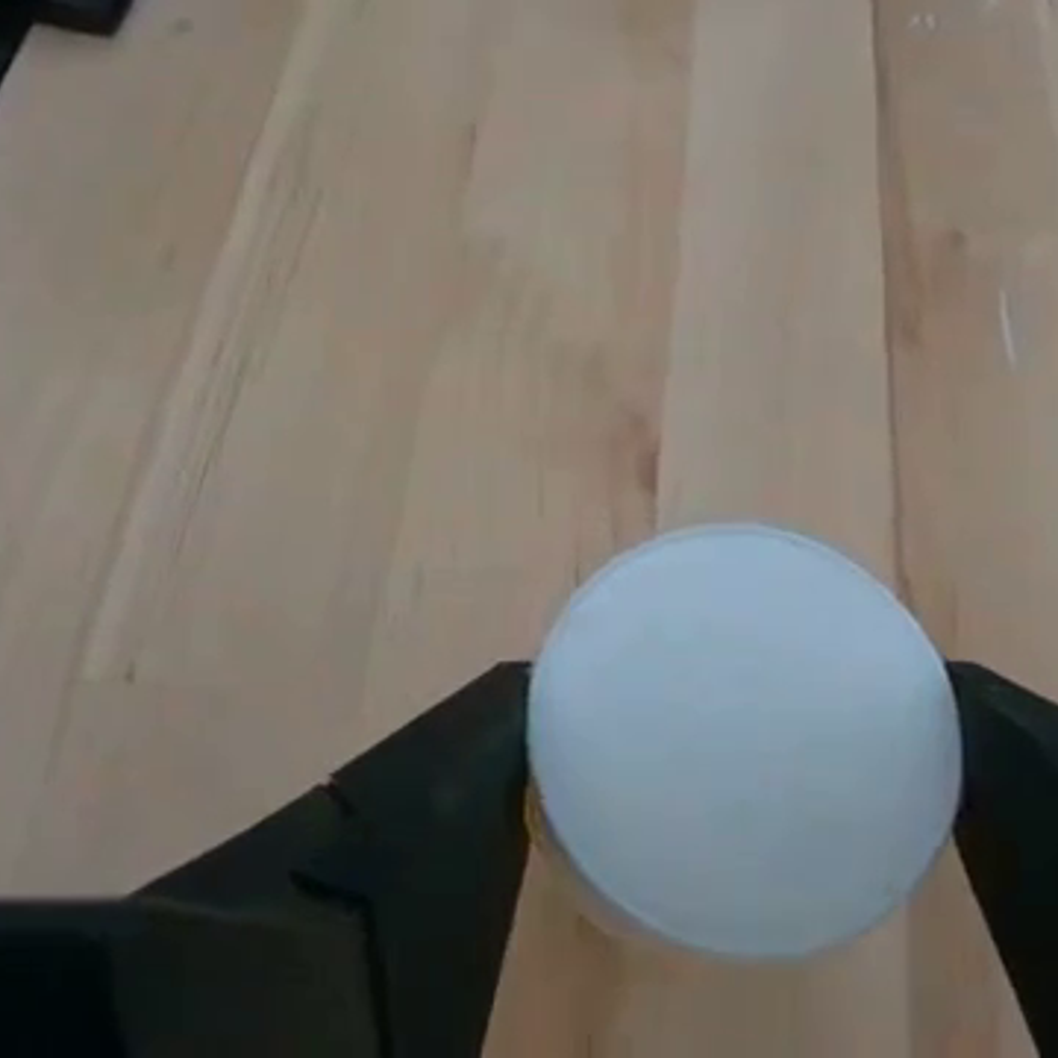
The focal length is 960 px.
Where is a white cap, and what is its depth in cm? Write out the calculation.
Pixel: (745, 759)
Endpoints: (530, 742), (959, 742)
Span in the image = 959 - 530 = 429 px
Physical span: about 4.3 cm
Depth = focal length * physical span / span in the image = 960 * 4.3 / 429 = 9.6 cm
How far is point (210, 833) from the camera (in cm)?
14.2
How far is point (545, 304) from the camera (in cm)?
18.8
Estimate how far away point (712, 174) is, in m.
0.207
